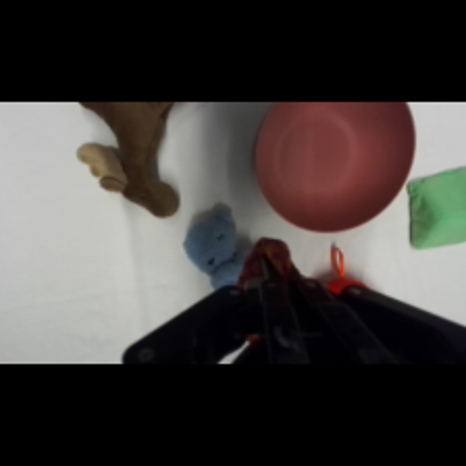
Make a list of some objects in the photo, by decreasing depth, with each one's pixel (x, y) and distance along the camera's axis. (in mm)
pink bowl: [327, 167]; 334 mm
red object with loop: [338, 286]; 334 mm
green block: [437, 204]; 313 mm
blue plush toy: [211, 244]; 311 mm
brown plush toy: [138, 127]; 274 mm

